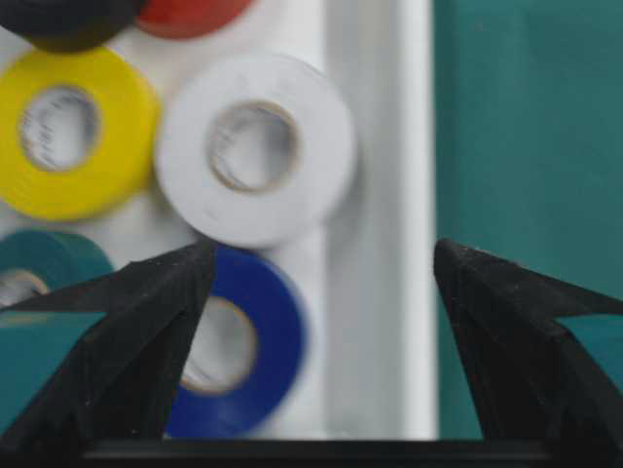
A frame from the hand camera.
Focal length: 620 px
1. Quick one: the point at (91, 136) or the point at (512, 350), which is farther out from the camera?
The point at (91, 136).
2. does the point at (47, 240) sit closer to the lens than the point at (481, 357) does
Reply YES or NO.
NO.
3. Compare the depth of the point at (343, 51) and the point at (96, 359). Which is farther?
The point at (343, 51).
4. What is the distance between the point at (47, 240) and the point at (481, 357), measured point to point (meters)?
0.170 metres.
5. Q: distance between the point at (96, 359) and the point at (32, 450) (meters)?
0.016 metres.
